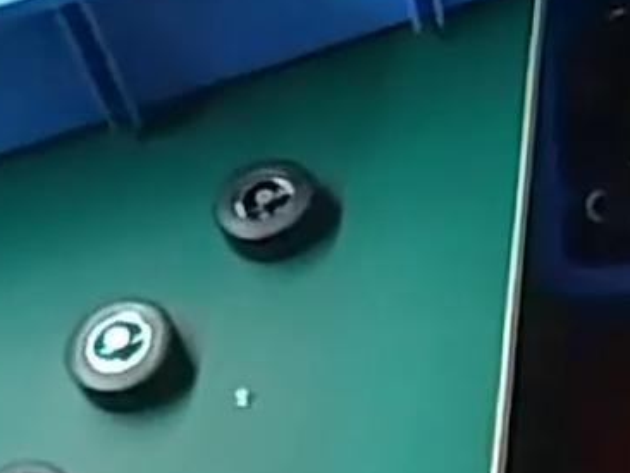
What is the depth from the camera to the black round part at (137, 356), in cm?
47.3
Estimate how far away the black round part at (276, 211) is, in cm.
50.9
